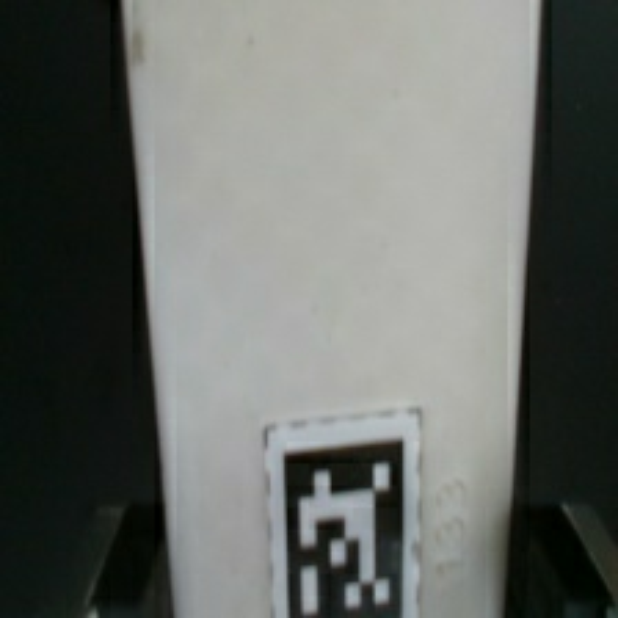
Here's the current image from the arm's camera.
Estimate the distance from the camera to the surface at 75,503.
23.8cm, roughly.

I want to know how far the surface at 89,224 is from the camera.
Roughly 21.8cm from the viewpoint.

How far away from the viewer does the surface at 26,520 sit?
About 23.5cm from the camera.

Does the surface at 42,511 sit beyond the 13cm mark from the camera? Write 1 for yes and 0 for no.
1

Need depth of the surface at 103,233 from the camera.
Roughly 21.9cm from the viewpoint.

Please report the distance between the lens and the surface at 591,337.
Roughly 26.0cm from the viewpoint.

